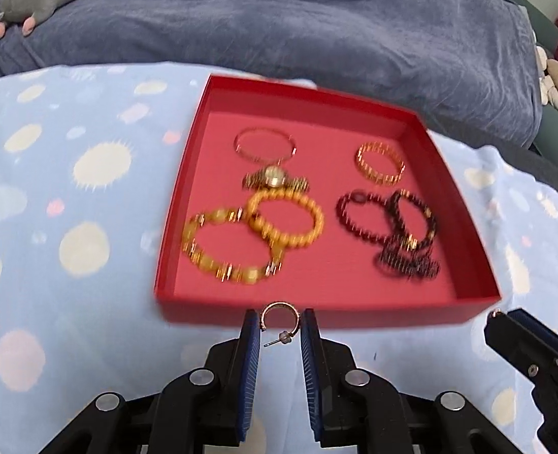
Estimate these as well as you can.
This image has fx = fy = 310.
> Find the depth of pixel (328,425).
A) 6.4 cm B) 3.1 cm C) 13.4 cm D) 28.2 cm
A
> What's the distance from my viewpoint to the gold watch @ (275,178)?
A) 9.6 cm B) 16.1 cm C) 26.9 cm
C
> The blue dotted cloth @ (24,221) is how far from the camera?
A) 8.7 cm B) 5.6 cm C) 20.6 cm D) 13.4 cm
C
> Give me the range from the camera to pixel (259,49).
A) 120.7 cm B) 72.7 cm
B
